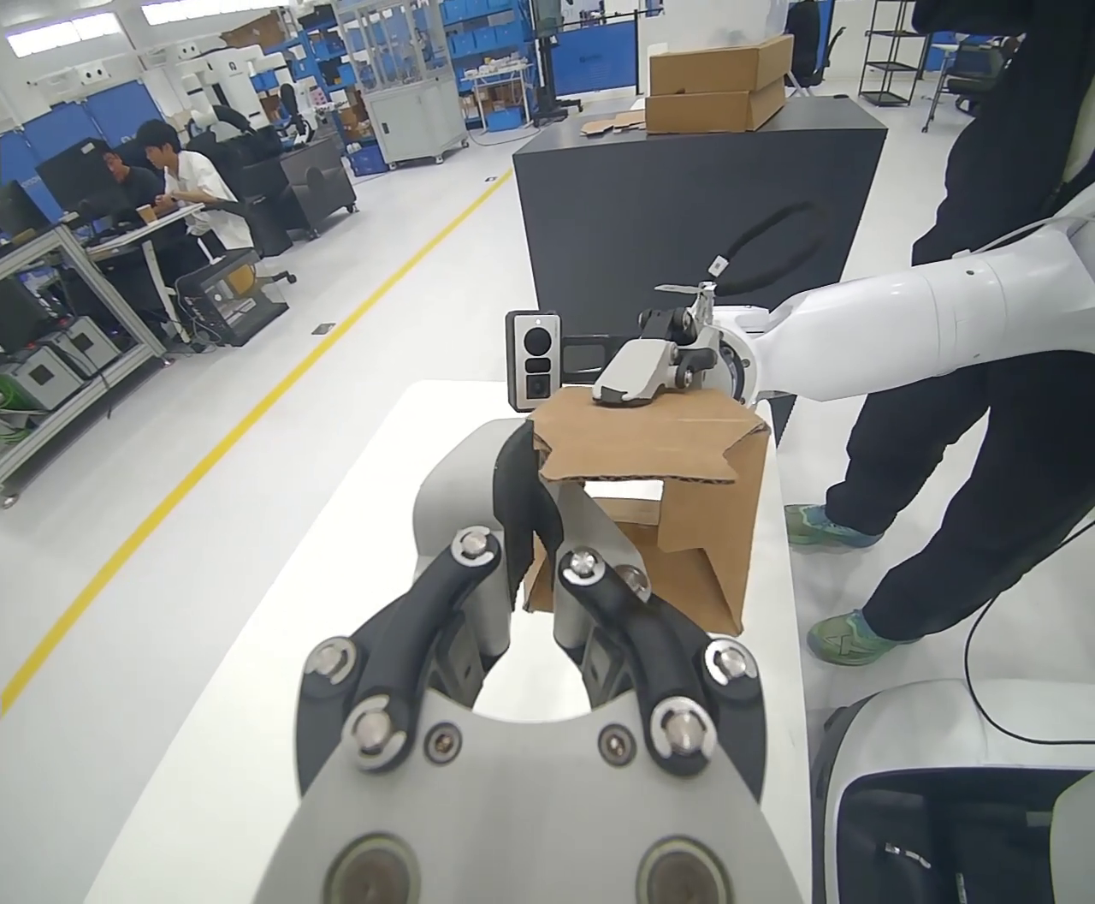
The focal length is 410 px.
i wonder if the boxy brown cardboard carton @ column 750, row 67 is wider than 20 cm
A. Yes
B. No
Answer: B
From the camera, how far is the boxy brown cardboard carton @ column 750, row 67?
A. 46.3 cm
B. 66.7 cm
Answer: B
